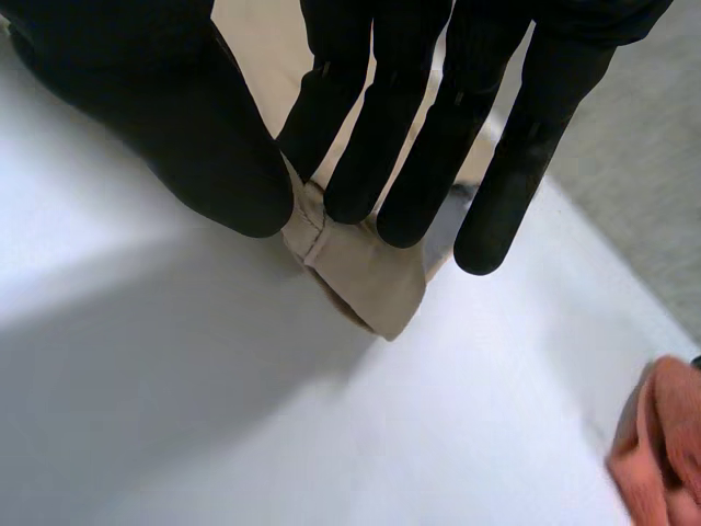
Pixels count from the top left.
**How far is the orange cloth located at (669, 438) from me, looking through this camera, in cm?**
Approximately 26.9cm

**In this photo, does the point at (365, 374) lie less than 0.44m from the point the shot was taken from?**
Yes

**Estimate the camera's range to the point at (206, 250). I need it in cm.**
Approximately 19.1cm

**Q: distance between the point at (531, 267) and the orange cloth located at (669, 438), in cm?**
Approximately 15.0cm

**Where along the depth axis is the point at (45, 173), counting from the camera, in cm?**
Approximately 16.7cm

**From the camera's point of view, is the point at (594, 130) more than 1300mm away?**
No

